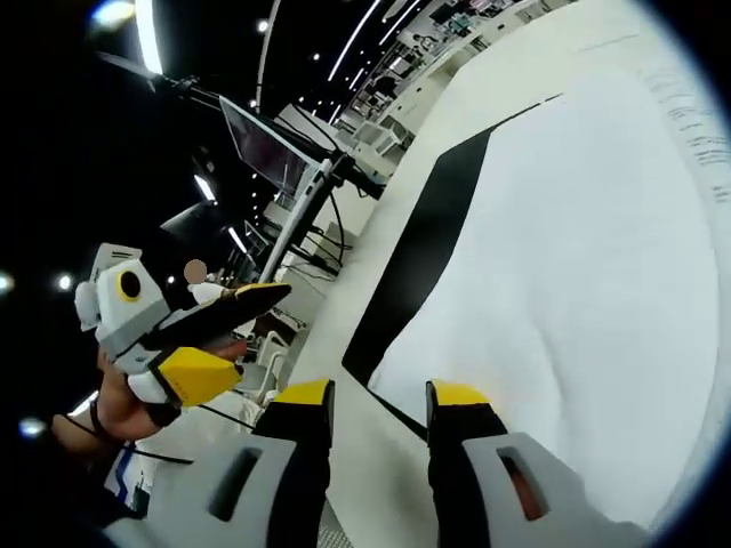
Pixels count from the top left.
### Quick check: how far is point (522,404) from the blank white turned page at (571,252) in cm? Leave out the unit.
7.7

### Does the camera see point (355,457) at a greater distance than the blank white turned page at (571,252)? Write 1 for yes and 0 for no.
1

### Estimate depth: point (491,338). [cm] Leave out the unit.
11.5

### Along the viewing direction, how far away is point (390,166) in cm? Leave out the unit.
312.7

